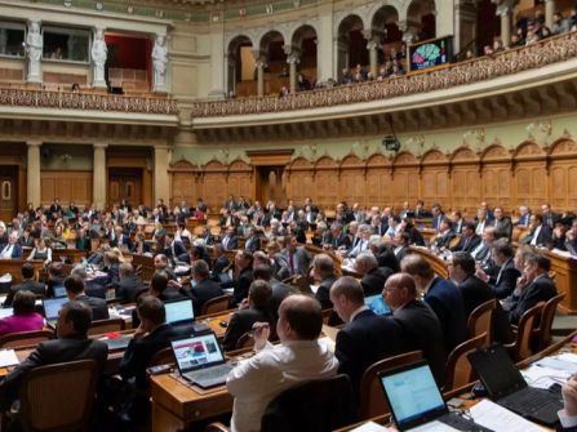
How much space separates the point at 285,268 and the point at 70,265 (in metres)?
3.87

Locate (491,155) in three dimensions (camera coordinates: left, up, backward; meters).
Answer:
(-5.50, 1.65, -16.47)

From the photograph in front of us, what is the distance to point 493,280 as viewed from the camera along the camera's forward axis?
311 inches

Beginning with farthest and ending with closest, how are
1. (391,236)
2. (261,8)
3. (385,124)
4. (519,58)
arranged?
1. (261,8)
2. (385,124)
3. (519,58)
4. (391,236)

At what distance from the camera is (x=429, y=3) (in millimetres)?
19600

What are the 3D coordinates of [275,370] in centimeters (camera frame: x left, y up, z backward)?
(6, -75, -285)

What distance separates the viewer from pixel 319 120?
20.4 m

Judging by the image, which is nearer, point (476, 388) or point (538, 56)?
point (476, 388)

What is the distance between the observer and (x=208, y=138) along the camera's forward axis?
23334 mm

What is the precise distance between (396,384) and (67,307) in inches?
88.6

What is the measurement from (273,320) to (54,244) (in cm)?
993

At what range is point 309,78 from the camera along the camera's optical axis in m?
24.9

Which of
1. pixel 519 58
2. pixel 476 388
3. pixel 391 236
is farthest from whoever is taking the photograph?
pixel 519 58

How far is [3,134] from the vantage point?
20010 mm

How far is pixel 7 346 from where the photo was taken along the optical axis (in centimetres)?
443

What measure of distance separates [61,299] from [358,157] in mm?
15356

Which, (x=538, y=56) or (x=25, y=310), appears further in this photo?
(x=538, y=56)

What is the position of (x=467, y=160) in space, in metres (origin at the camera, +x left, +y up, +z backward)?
(-5.04, 1.57, -17.00)

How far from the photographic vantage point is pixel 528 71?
46.0 feet

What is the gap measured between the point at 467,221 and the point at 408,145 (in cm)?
802

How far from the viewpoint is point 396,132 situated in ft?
62.7

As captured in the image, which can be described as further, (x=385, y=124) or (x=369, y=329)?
(x=385, y=124)

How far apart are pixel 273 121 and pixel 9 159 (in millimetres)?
9747
